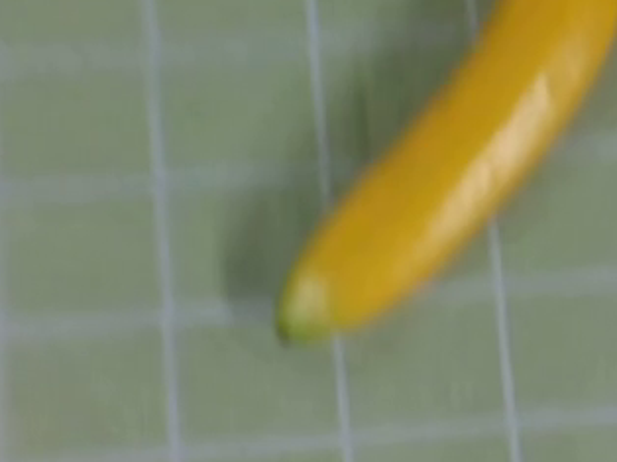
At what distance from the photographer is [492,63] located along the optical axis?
0.967 feet

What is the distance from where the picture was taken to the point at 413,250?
289 mm

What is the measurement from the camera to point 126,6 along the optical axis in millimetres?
328

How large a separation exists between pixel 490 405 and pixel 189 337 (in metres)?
0.082

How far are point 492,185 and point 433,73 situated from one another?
0.046 m

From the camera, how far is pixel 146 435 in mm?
320

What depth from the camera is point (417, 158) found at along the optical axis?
294 millimetres

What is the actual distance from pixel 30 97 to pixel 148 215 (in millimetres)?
46

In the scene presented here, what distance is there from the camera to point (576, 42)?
29.2 cm

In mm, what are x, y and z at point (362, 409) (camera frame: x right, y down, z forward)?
(14, 48, 317)

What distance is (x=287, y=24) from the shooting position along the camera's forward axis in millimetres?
326

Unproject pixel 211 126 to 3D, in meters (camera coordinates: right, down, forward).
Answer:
(-0.027, -0.029, 0.325)

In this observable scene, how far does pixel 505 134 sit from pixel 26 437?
0.149 m

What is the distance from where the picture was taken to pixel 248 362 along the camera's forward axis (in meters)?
0.320
